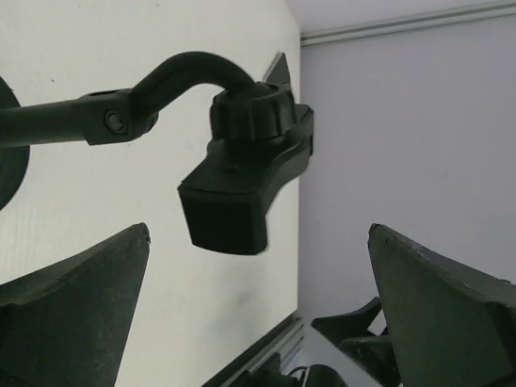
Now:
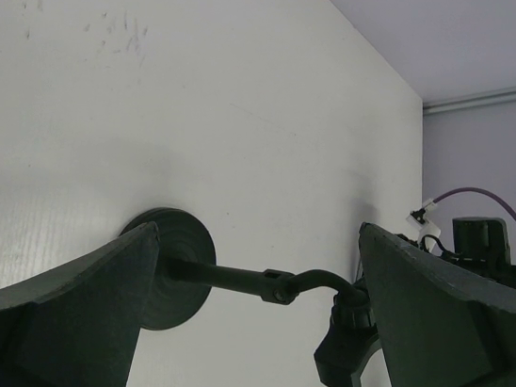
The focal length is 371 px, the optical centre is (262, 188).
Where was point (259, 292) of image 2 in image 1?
[80, 129]
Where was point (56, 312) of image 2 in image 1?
on the gripper
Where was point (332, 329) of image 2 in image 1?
[214, 151]
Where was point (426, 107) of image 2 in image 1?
[303, 38]
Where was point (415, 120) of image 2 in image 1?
[294, 47]
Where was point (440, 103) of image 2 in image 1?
[317, 33]
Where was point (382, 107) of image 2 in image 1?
[262, 19]
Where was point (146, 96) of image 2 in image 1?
out of view
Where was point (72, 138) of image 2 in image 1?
out of view
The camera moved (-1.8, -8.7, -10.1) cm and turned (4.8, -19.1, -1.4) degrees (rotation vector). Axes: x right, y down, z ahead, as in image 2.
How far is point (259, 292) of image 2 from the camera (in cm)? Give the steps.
Same point in image 1: (80, 129)
Lens distortion: small
Corrected for the turn = (80, 129) rotated by (-4.8, 19.1, 1.4) degrees = (218, 162)
Parallax in y = 162 - 292 = -130 px
Pixels from centre = 162 - 188 = -26 px
Depth = (focal length · move down - pixels from centre · move ahead) / parallax = (371 · (-8.7) - (-26) · (-10.1)) / (-130) = (-3227.7 - 262.6) / (-130) = -3490.3 / (-130) = 26.8 cm
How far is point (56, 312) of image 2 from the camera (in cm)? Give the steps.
Same point in image 1: it moves with the camera, so can't triangulate
Depth by eye ≈ 7.8 cm
